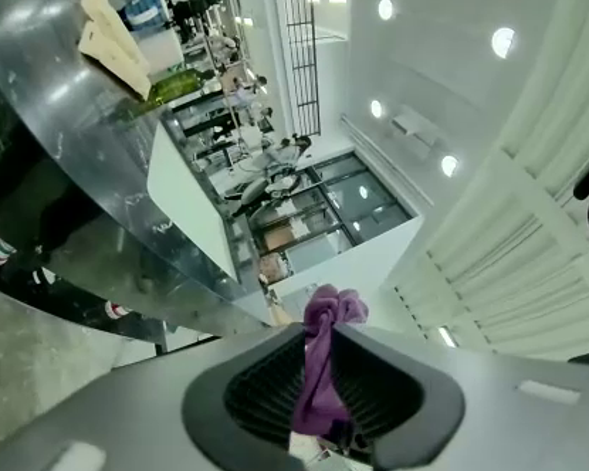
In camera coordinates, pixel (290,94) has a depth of 221.8 in.
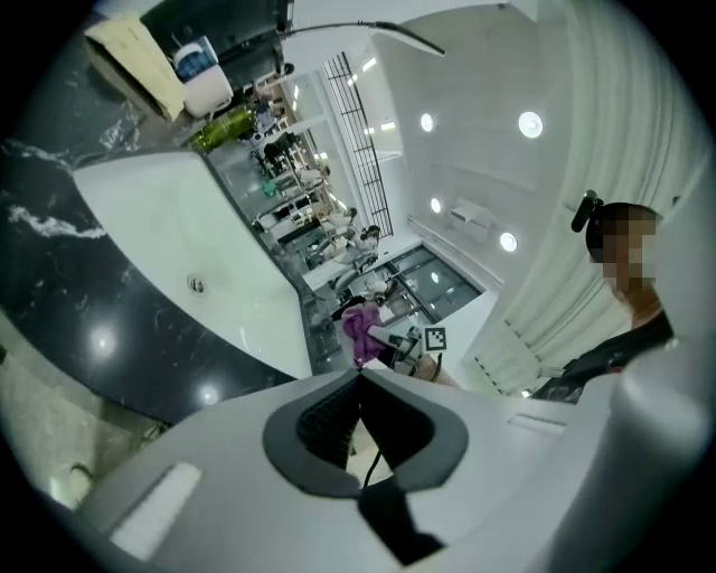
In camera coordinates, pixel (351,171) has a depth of 199.8 in.
